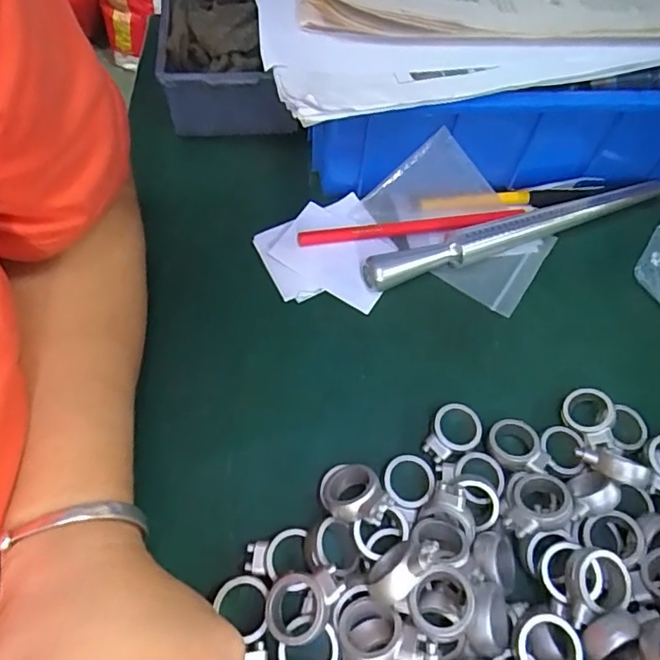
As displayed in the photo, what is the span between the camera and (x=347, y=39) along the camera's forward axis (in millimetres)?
313

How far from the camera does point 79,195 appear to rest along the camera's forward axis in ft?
0.662

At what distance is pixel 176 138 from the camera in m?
0.382

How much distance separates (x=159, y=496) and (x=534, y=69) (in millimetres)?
305

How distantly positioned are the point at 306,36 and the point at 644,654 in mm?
343

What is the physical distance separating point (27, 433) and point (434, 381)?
19.8 centimetres

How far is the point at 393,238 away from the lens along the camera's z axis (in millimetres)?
347

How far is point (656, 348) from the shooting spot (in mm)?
320

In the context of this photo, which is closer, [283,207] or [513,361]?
[513,361]

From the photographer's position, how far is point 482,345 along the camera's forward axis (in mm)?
315

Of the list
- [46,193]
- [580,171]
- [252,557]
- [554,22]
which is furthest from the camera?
[580,171]

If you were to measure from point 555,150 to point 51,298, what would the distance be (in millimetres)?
310

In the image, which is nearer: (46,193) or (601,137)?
(46,193)

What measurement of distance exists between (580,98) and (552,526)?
239 mm

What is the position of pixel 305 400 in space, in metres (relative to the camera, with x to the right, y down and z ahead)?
(-0.013, 0.037, 0.289)

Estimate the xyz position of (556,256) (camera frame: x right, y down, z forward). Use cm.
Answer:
(15.4, -5.0, 35.0)

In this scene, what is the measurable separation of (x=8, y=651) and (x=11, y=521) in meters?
0.041

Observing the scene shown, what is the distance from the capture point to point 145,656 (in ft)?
0.534

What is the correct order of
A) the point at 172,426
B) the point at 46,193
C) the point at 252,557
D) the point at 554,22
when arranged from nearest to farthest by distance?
the point at 46,193, the point at 252,557, the point at 172,426, the point at 554,22

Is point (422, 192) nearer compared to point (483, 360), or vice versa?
point (483, 360)

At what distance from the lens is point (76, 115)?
0.184 m

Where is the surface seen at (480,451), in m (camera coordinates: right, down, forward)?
(0.078, 0.062, 0.274)

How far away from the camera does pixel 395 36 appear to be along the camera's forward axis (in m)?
0.309
